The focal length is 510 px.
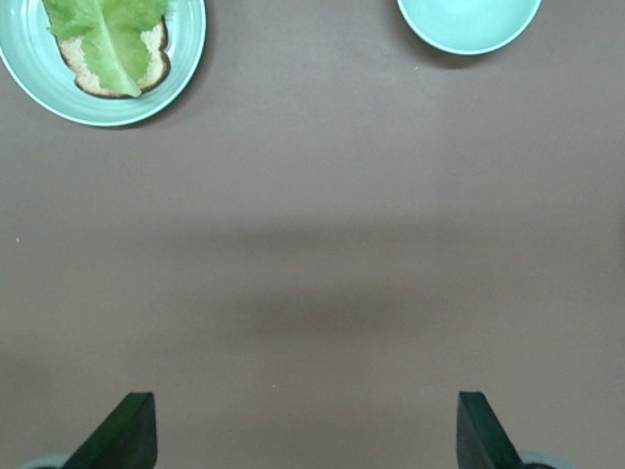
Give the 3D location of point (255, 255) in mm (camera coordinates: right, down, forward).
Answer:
(-58, 21, 539)

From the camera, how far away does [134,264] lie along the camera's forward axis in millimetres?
546

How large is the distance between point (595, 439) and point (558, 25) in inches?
17.78

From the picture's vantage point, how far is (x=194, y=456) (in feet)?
1.925

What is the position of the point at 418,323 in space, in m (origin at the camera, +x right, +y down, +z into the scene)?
(0.113, 0.094, 0.547)

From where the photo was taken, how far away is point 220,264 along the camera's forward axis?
54.2 cm

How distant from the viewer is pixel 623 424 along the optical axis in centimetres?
56.3

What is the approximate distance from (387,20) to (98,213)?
35.2cm

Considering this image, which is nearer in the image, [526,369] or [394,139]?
[394,139]

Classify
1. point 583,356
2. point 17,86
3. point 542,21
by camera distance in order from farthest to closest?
point 583,356, point 17,86, point 542,21

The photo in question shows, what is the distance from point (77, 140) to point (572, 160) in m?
0.505

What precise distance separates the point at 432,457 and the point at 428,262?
0.226m

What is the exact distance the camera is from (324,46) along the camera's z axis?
496 mm

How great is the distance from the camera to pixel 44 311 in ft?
1.835

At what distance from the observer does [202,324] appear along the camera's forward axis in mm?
556

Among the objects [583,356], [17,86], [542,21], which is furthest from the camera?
[583,356]

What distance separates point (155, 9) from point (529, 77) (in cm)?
37.0

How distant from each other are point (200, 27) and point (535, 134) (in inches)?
13.75

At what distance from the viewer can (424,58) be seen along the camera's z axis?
0.495m

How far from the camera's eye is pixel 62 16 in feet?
1.557

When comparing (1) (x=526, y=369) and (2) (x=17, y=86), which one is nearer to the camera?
(2) (x=17, y=86)

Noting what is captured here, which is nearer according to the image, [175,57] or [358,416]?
[175,57]

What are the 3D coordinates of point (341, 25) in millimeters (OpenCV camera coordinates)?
(29, -205, 492)
